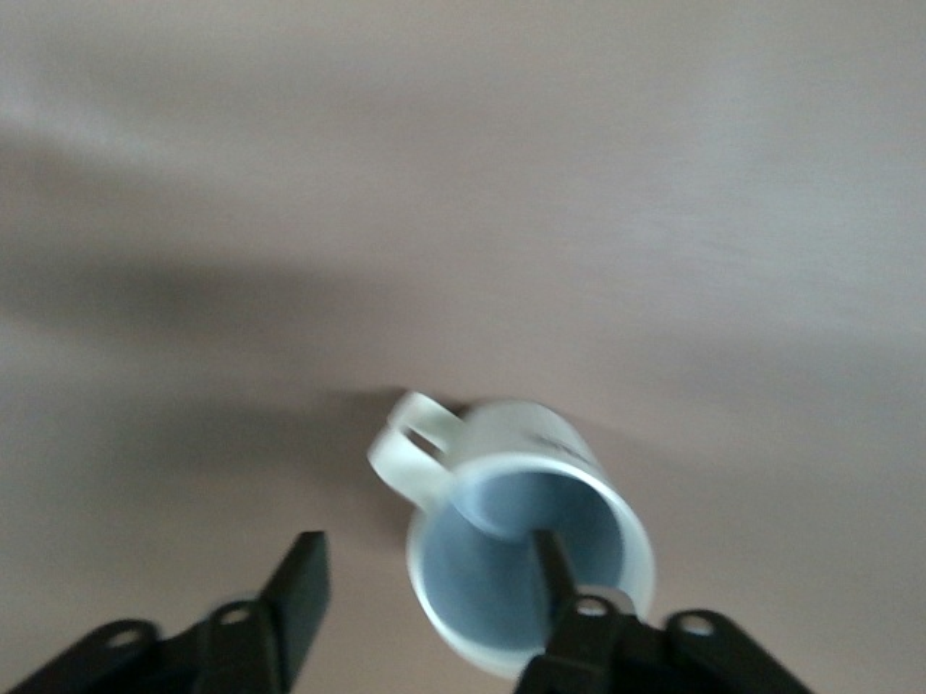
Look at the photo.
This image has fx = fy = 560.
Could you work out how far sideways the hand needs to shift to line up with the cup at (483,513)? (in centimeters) Right by 2.0 cm
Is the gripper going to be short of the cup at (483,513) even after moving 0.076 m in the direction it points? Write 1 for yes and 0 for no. 1
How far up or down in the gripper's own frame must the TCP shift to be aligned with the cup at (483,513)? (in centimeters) Down by 3.1 cm
